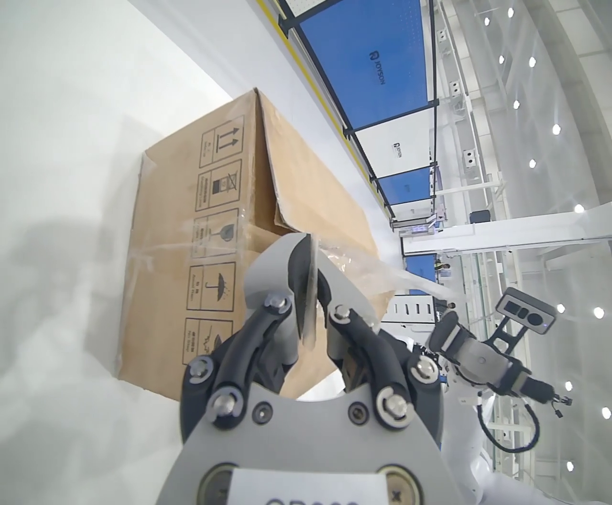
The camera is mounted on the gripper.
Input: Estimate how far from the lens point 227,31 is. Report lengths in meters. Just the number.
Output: 1.250
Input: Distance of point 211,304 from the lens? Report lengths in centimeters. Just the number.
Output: 16.3
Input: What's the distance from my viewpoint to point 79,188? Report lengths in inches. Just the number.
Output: 7.6
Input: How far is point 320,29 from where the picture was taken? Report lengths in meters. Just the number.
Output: 1.805
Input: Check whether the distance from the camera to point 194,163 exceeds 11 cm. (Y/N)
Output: Y
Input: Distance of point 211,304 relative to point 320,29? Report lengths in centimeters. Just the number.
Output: 251.1
